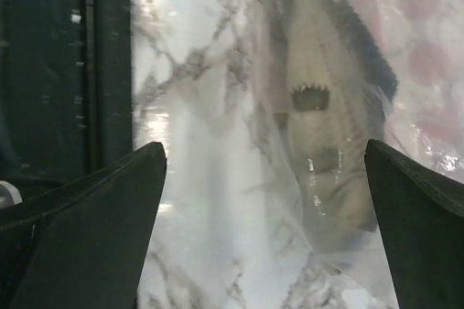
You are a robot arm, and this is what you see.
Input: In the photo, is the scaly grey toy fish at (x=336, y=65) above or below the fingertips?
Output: above
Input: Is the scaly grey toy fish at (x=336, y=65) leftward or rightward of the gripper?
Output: right
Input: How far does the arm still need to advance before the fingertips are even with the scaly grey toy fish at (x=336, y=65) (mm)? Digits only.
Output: 81
